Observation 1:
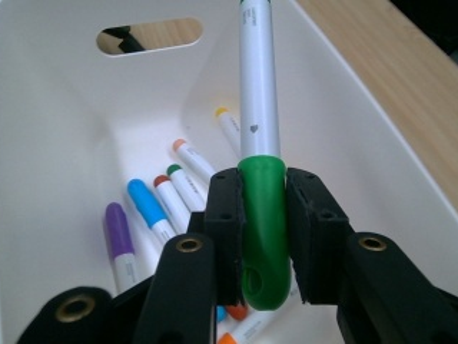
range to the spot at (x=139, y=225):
26.5 cm
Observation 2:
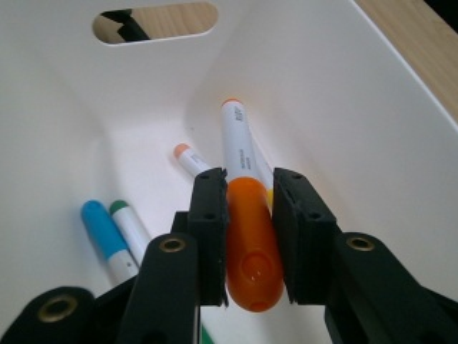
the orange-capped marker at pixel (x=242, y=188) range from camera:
12.2 cm
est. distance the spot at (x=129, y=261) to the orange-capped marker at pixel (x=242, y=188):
12.3 cm
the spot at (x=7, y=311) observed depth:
10.5 cm
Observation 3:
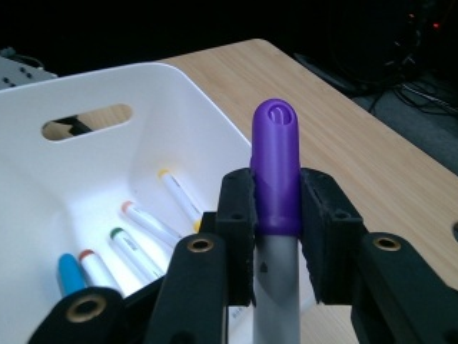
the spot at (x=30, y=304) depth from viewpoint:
24.7 cm
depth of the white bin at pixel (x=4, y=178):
28.1 cm
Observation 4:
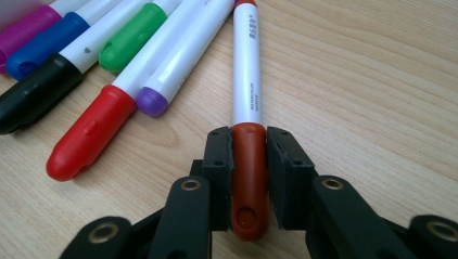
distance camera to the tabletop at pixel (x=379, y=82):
13.4 cm
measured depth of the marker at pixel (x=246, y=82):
11.9 cm
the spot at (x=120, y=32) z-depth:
12.7 cm
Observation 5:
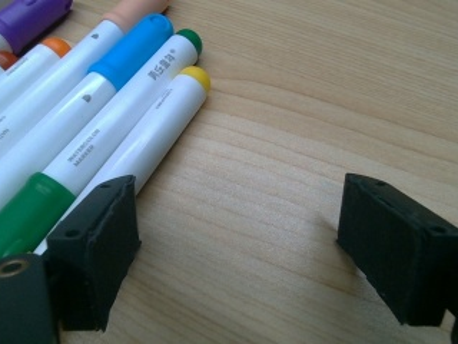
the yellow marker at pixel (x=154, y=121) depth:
11.1 cm
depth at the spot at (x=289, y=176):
11.8 cm
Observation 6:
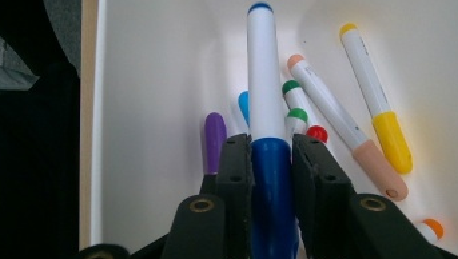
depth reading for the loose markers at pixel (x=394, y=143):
20.3 cm
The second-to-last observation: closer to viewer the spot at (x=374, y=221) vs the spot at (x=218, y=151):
the spot at (x=374, y=221)
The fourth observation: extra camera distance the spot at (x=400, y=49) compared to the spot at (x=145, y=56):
2.3 cm
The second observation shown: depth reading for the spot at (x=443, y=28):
42.4 cm
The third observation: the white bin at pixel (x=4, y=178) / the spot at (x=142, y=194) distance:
13.0 cm
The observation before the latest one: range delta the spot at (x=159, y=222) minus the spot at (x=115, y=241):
3.6 cm
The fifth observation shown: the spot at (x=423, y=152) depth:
12.6 cm
